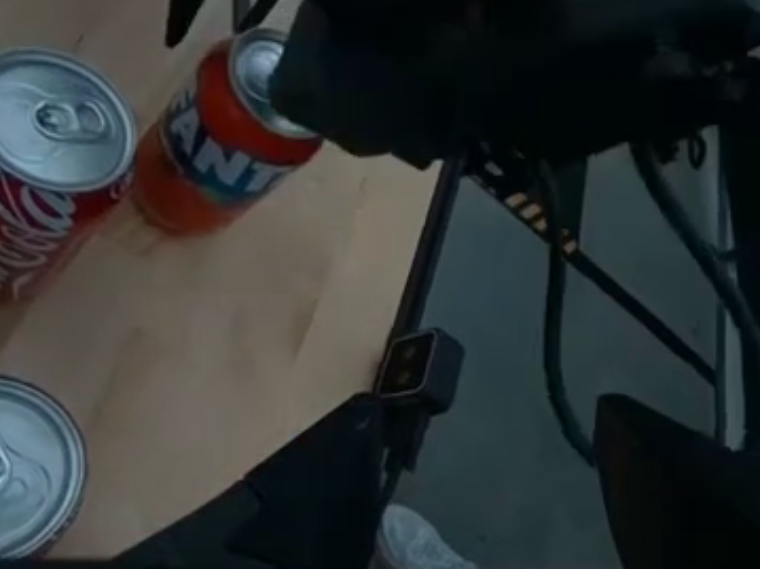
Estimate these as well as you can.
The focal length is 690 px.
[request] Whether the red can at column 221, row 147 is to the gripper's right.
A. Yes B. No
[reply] B.
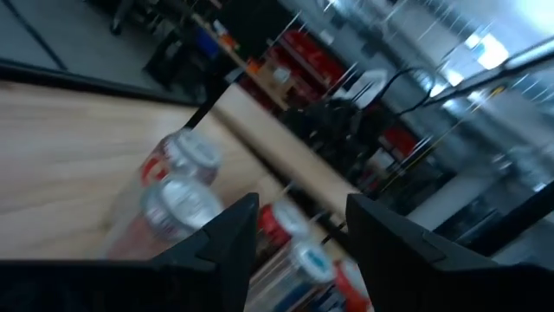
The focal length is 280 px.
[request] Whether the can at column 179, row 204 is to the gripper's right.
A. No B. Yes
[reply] A.
